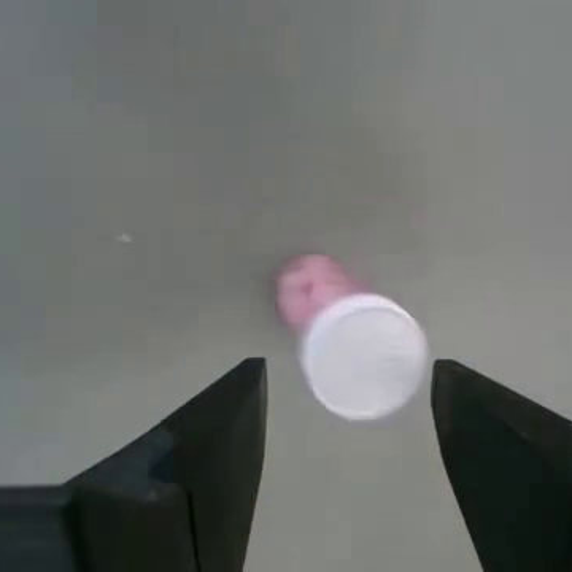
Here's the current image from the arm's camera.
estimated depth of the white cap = 10 cm
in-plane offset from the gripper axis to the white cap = right by 1 cm, up by 1 cm
